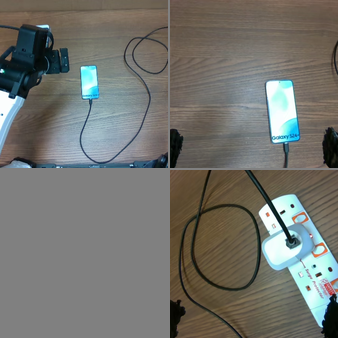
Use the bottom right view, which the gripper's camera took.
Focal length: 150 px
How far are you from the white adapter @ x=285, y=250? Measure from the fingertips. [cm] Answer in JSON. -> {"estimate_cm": 12.3}
